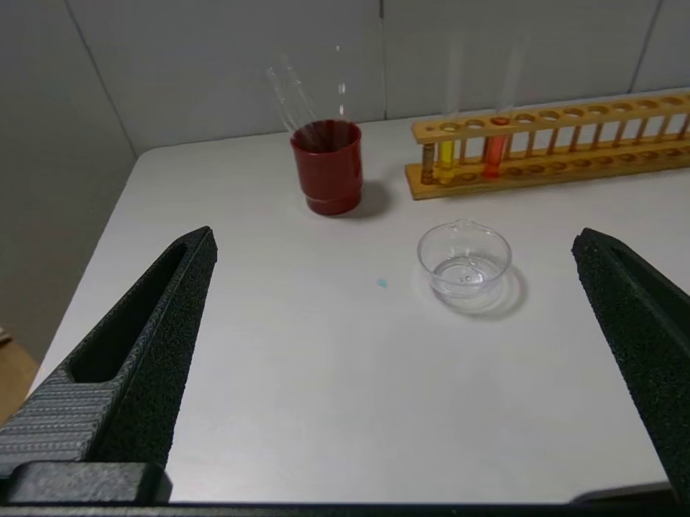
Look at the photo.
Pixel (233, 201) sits 23.8 in from the camera.
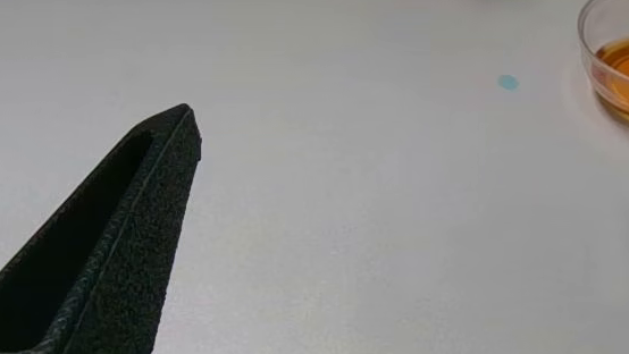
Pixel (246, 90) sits 16.6 in from the camera.
